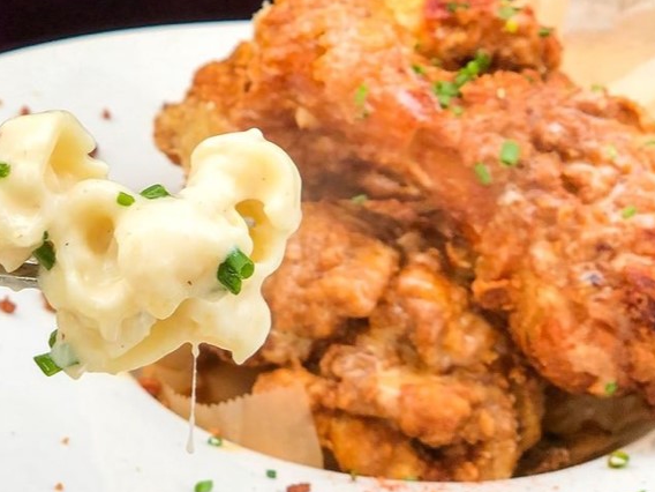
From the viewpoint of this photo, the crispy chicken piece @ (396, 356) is 51cm away.
